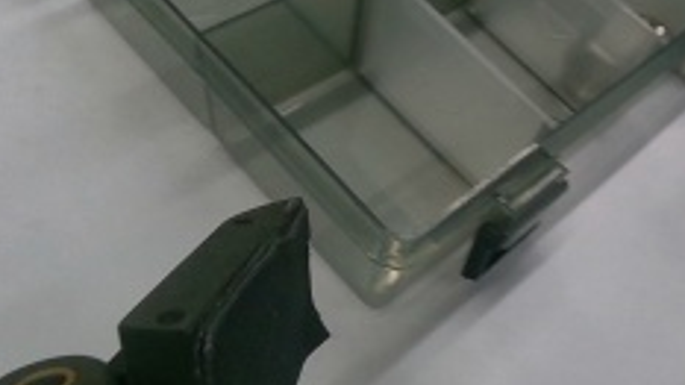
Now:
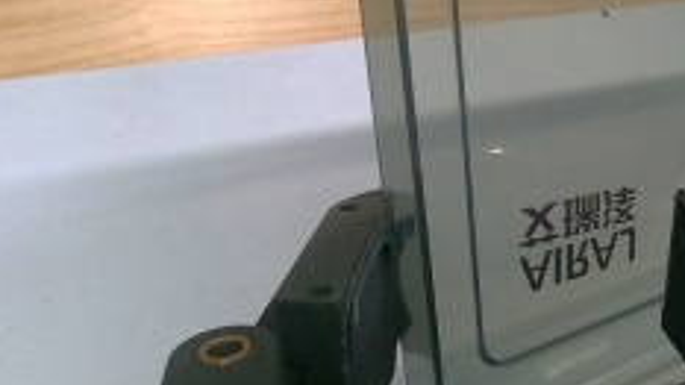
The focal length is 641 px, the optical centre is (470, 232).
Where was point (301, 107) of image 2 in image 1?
out of view
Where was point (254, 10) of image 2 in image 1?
out of view
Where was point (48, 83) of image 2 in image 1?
out of view
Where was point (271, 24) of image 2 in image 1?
out of view
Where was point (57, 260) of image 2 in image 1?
out of view
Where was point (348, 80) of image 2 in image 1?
out of view
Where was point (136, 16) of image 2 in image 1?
out of view
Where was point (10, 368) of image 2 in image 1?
out of view
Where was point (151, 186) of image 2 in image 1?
out of view
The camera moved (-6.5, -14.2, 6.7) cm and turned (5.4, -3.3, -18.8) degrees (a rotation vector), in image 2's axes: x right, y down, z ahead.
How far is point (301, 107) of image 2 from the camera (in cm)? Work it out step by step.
In image 1: out of view, so can't triangulate
Depth ≈ 16.3 cm
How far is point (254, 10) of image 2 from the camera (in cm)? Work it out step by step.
In image 1: out of view, so can't triangulate
Depth ≈ 19.8 cm
